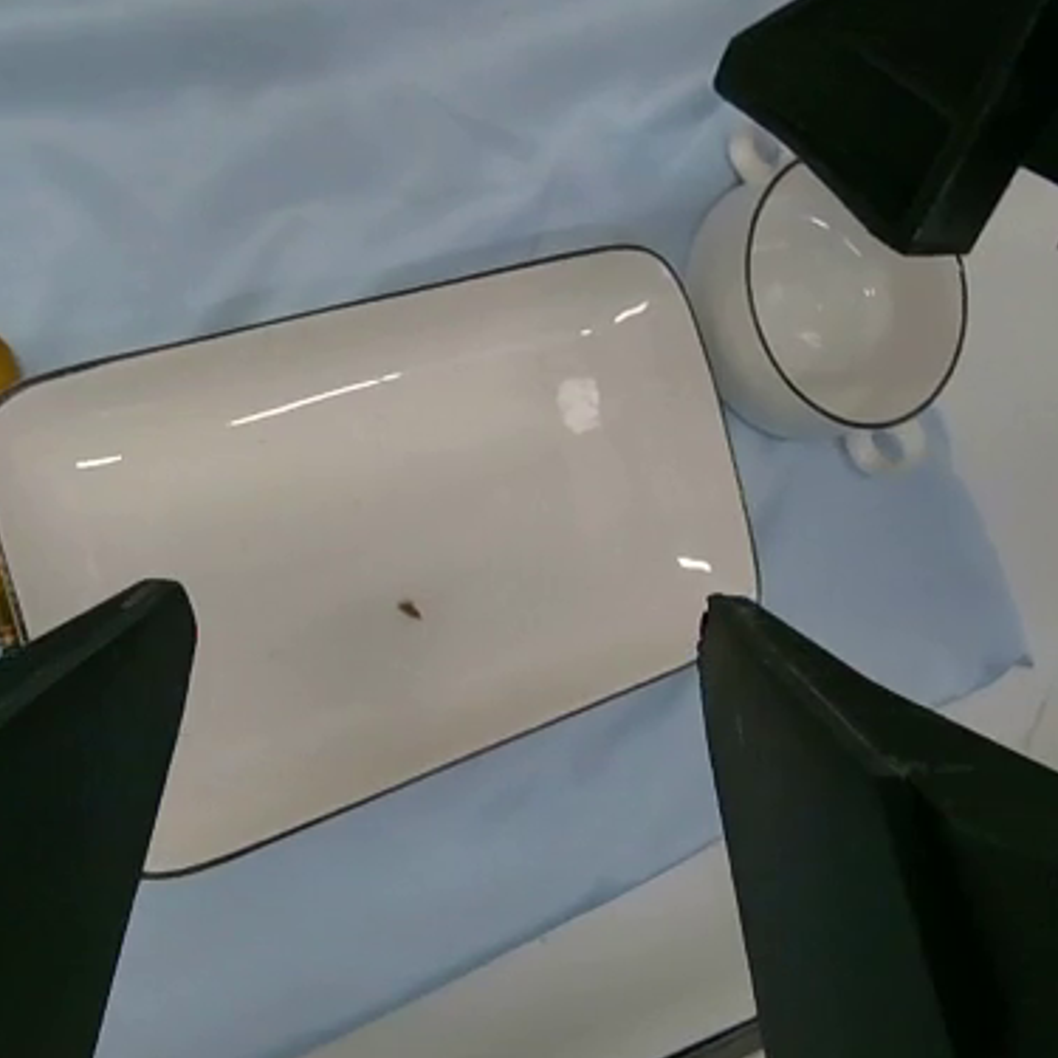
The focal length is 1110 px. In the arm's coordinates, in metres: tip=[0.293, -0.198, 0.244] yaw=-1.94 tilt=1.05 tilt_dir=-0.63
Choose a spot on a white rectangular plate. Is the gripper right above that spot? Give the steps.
White rectangular plate: at (441, 509)
Going straight down, the gripper lands at: (174, 612)
Gap right in the image ≈ 0.087 m
Gap up in the image ≈ 0.037 m
Image right, in the arm's axes = (cos(yaw), sin(yaw)) = (cos(-1.94), sin(-1.94)) = (-0.361, -0.933)
Image up, in the arm's axes = (-sin(yaw), cos(yaw)) = (0.933, -0.361)
Move = gap right × image right + gap up × image up = 0.087 × (-0.361, -0.933) + 0.037 × (0.933, -0.361) = (0.003, -0.095) m
New position = tip + move = (0.293, -0.198) + (0.003, -0.095) = (0.296, -0.293) m
Distance to move = √(0.003² + (-0.095)²) = 0.095 m
Lined up (within 0.02 m)? 0.095 ≥ 0.02, so no
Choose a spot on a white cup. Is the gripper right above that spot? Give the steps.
White cup: at (830, 331)
Going straight down, the gripper lands at: (174, 612)
Gap right in the image ≈ 0.253 m
Gap up in the image ≈ 0.117 m
Image right, in the arm's axes = (cos(yaw), sin(yaw)) = (cos(-1.94), sin(-1.94)) = (-0.361, -0.933)
Image up, in the arm's axes = (-sin(yaw), cos(yaw)) = (0.933, -0.361)
Move = gap right × image right + gap up × image up = 0.253 × (-0.361, -0.933) + 0.117 × (0.933, -0.361) = (0.018, -0.278) m
New position = tip + move = (0.293, -0.198) + (0.018, -0.278) = (0.311, -0.476) m
Distance to move = √(0.018² + (-0.278)²) = 0.279 m
Lined up (within 0.02 m)? 0.279 ≥ 0.02, so no
